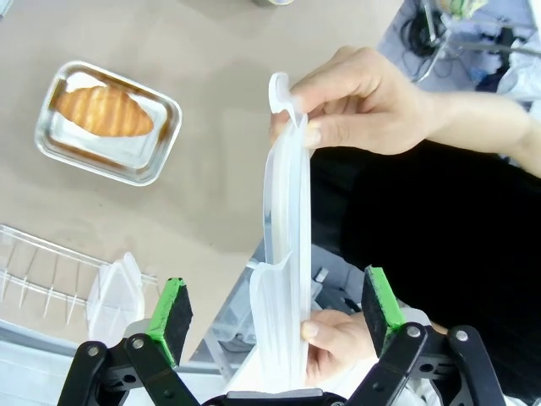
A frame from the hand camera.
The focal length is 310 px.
<question>From where this photo was taken, how far away is the spot at (x=398, y=123)? (in inches) Roughly is fine.</question>
<answer>Roughly 8 inches</answer>
<question>For the spot at (x=316, y=270) and the spot at (x=129, y=150), which is farther from the camera?</question>
<answer>The spot at (x=316, y=270)</answer>
<question>Determine whether the spot at (x=232, y=309) or the spot at (x=46, y=71) is closer to the camera.</question>
<answer>The spot at (x=46, y=71)</answer>
<question>how far is the spot at (x=410, y=131) from the spot at (x=427, y=87) in real life
(in inches) Roughly is fine.</question>
<answer>Roughly 87 inches</answer>
